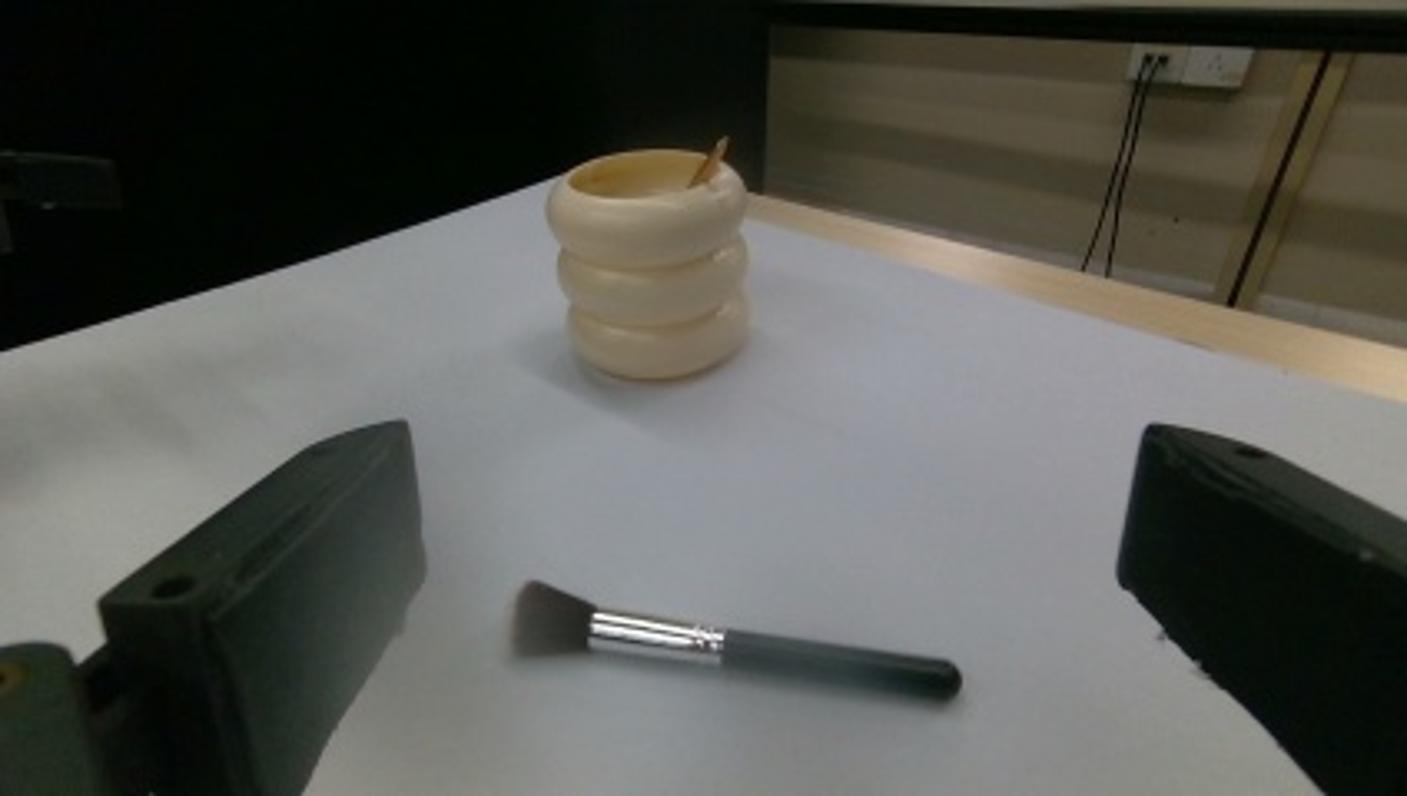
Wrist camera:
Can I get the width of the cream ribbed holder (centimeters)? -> 9.6
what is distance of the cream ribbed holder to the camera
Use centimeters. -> 33.9
